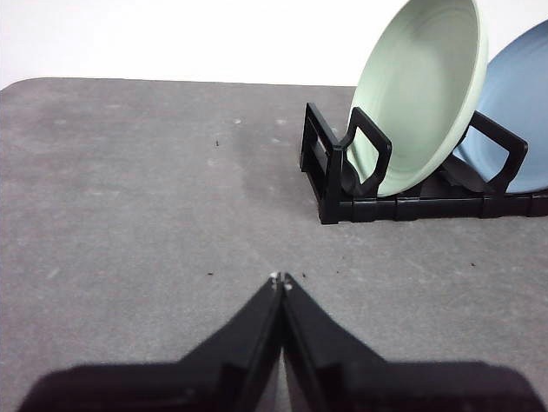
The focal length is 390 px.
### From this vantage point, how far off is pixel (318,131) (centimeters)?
39.9

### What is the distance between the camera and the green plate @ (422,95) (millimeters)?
381

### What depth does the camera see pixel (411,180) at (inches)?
13.2

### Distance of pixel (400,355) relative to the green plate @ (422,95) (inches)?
9.8

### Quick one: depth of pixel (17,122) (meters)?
0.531

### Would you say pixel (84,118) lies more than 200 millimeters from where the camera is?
Yes.

